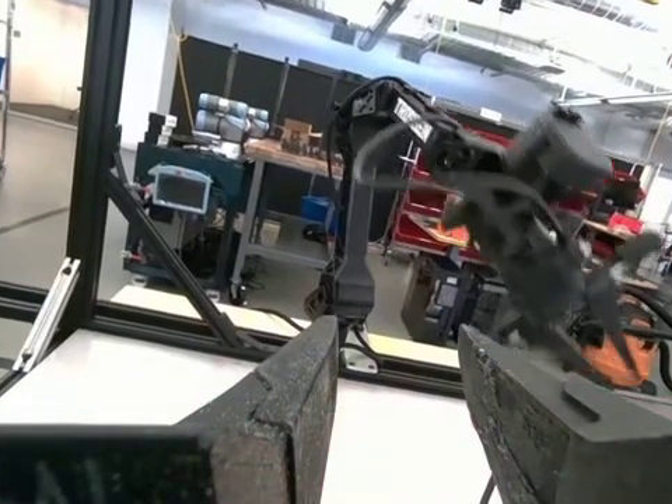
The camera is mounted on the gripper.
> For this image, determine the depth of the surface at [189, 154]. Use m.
Roughly 2.487 m.
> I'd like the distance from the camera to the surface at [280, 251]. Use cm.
293.3 cm, roughly.
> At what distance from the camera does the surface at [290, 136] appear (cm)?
The surface at [290, 136] sits about 293.8 cm away.
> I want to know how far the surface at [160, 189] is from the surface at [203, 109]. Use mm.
It comes to 504 mm.
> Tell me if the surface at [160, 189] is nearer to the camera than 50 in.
No.
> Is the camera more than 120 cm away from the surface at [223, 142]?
Yes.
